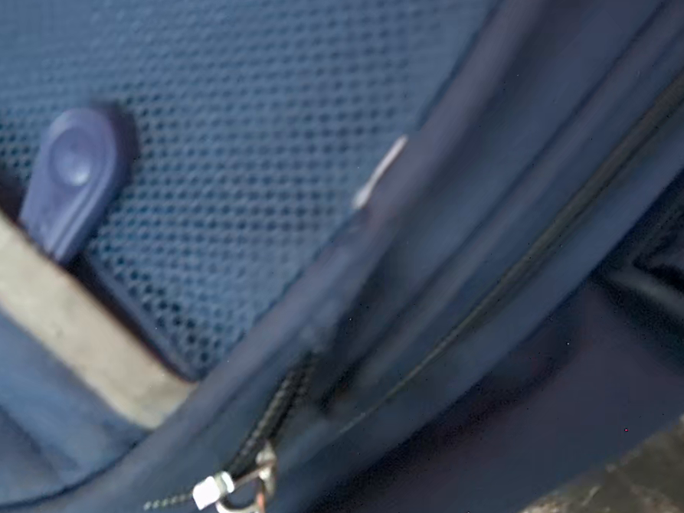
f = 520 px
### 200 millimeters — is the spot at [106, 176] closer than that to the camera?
Yes.

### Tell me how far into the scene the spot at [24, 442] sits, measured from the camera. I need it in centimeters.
6.9 centimeters.

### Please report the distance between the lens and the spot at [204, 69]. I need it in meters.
0.068 meters.

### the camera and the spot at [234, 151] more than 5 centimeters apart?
Yes.

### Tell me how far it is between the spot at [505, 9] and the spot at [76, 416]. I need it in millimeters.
73 millimeters.

